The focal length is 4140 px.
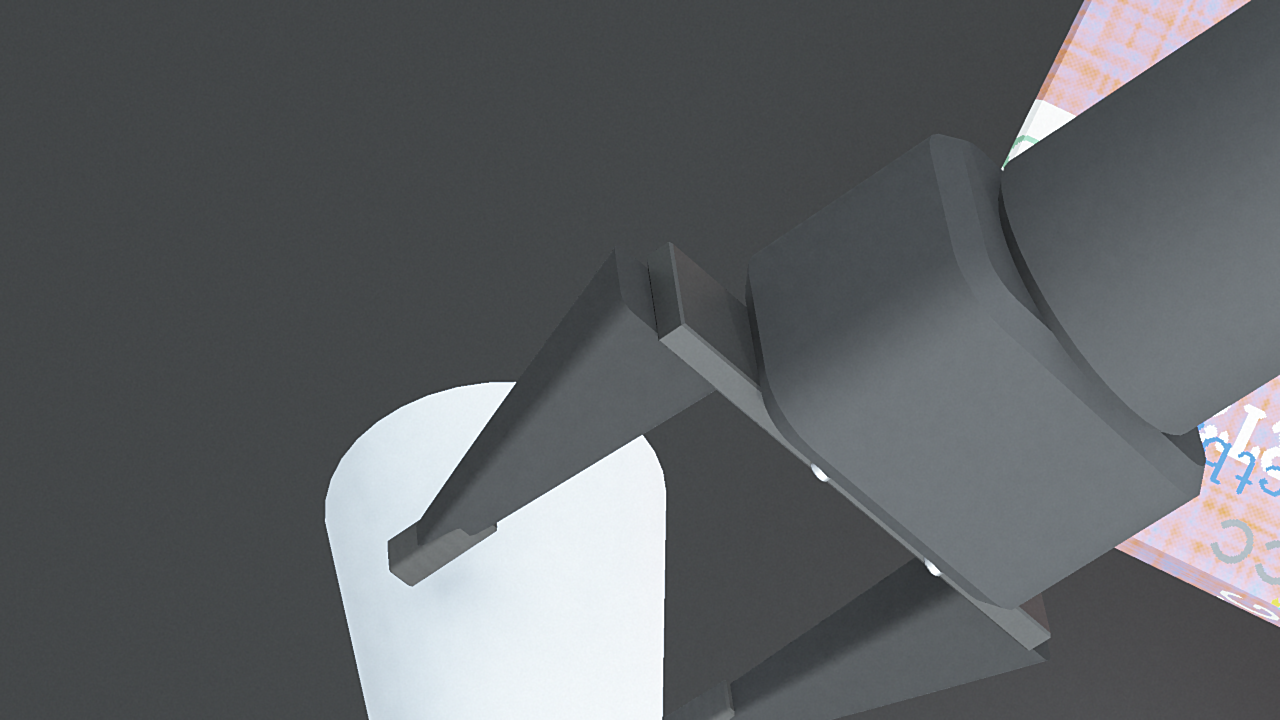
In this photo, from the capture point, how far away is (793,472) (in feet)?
6.74

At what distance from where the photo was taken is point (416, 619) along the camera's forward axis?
0.77 m

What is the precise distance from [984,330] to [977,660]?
0.336 ft

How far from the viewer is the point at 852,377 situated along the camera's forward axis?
2.356 feet

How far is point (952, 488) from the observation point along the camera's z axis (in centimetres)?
73.6

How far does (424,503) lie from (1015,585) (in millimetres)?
115

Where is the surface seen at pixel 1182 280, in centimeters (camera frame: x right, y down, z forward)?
(9.3, -1.4, 70.6)

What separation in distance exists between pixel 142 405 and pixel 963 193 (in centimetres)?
137.8

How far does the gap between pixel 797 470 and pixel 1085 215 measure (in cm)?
134.4

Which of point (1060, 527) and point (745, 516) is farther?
point (745, 516)

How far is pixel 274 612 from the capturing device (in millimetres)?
2044

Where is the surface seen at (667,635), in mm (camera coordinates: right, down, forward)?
(14, 136, 2039)

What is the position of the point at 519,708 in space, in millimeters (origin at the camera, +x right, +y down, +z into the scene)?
(-22, 63, 752)

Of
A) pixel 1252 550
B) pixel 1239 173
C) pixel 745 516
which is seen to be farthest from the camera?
pixel 745 516

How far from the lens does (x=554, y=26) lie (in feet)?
6.89

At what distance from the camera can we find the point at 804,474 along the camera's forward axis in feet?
6.74

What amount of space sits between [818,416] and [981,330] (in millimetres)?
33

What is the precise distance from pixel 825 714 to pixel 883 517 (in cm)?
7.2

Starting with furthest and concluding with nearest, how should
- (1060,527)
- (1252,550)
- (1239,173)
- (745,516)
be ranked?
(745,516), (1252,550), (1060,527), (1239,173)

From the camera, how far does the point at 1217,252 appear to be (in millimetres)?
703

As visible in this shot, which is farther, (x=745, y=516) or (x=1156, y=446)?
(x=745, y=516)

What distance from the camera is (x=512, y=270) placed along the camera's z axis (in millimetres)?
2076
